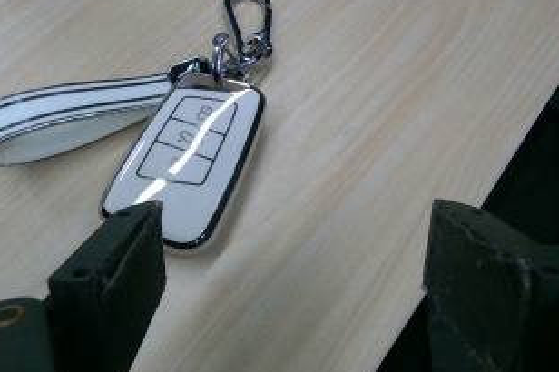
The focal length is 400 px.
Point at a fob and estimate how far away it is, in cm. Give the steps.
Position in the image: (180, 171)
Endpoints: (142, 132), (238, 180)
Size in the image = sqrt((238 - 142)**2 + (180 - 132)**2) = 107 px
Physical size ~ 3.8 cm
Distance from the camera = focal length * physical size / size in the image = 400 * 3.8 / 107 = 14.2 cm
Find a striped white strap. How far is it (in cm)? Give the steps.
Position in the image: (33, 124)
Endpoints: (68, 84), (81, 144)
Size in the image = sqrt((81 - 68)**2 + (144 - 84)**2) = 61 px
Physical size ~ 2.2 cm
Distance from the camera = focal length * physical size / size in the image = 400 * 2.2 / 61 = 14.4 cm
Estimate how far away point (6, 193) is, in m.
0.147
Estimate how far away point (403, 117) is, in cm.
16.3
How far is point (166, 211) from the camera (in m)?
0.129
